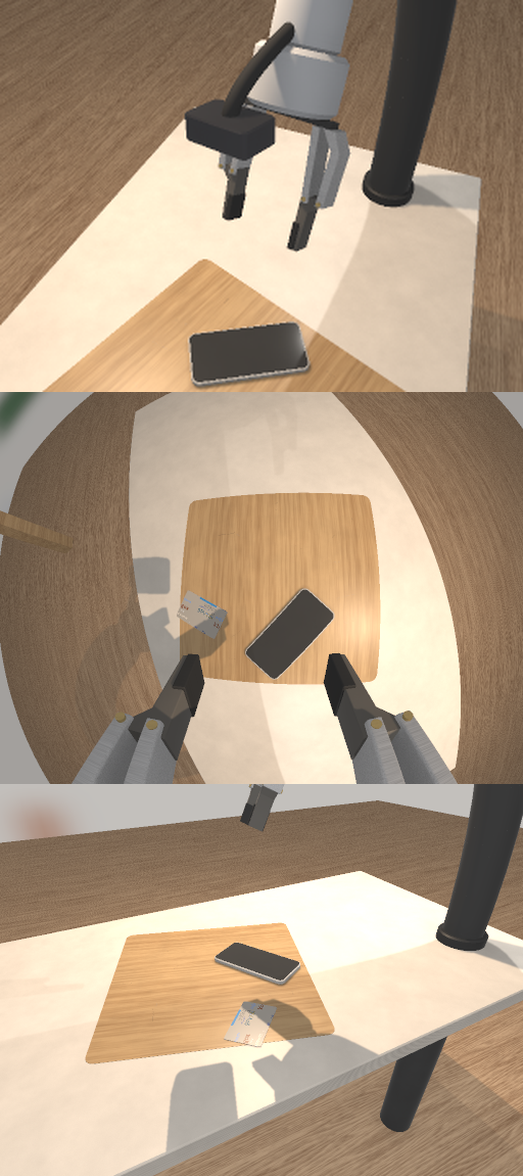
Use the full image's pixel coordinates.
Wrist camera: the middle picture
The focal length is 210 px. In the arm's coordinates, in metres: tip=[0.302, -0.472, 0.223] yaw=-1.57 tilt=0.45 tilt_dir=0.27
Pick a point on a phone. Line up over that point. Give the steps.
Phone: at (290, 634)
Going straight down, the gripper lands at: (282, 632)
Gap right in the picture ≈ 0.013 m
Gap up in the picture ≈ -0.004 m
Picture right, in the arm's axes = (cos(yaw), sin(yaw)) = (cos(-1.57), sin(-1.57)) = (0.001, -1.000)
Picture up, in the arm's axes = (-sin(yaw), cos(yaw)) = (1.000, 0.001)
Move = gap right * picture right + gap up * picture up = 0.013 * (0.001, -1.000) + (-0.004) * (1.000, 0.001) = (-0.004, -0.013) m
Target = tip + move = (0.302, -0.472) + (-0.004, -0.013) = (0.298, -0.485) m
Distance to move = sqrt((-0.004)^2 + (-0.013)^2) = 0.014 m
Lined up already (within 0.02 m)? 0.014 < 0.02, so yes
